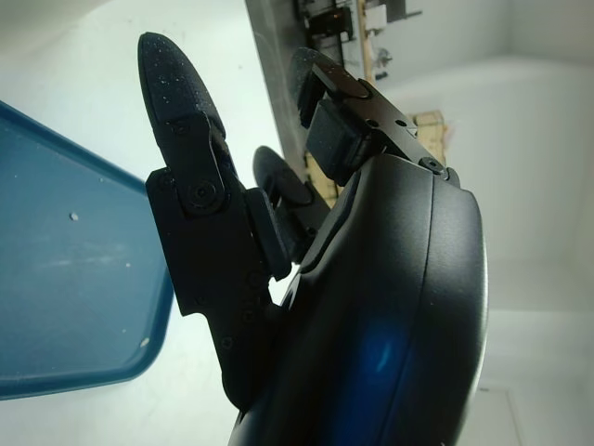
<question>the depth at the tray at 65,280?</question>
<answer>Approximately 198 mm.</answer>
<question>the depth at the spot at pixel 184,257?</question>
<answer>Approximately 71 mm.</answer>
<question>the depth at the spot at pixel 193,47?</question>
<answer>Approximately 353 mm.</answer>
